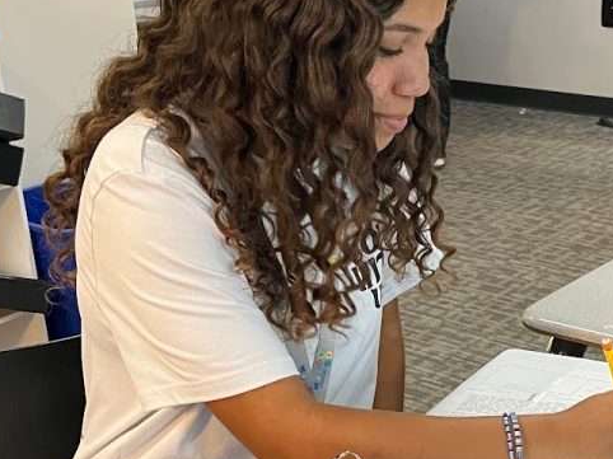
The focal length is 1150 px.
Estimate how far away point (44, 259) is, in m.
2.752
